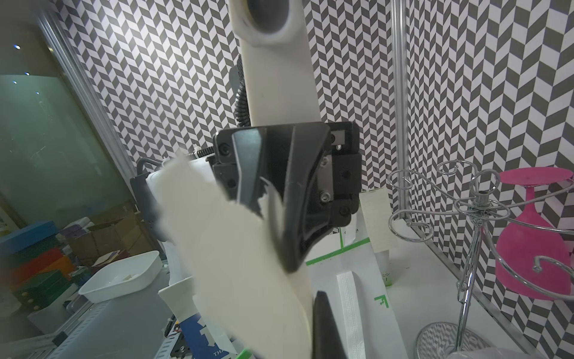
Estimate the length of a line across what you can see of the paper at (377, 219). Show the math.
True size: about 5.9 cm
Opposite edges: (365, 223), (388, 217)
Apparent size = sqrt((388 - 365)^2 + (223 - 217)^2) = 24 px
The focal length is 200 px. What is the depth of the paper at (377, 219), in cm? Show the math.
Depth = focal length * true size / apparent size = 200 * 5.9 / 24 = 49.2 cm
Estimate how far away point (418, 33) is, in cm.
55.4
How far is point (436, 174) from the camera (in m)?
0.589
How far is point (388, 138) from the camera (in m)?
0.754
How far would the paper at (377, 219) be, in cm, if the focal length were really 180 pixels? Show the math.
Depth = focal length * true size / apparent size = 180 * 5.9 / 24 = 44.2 cm
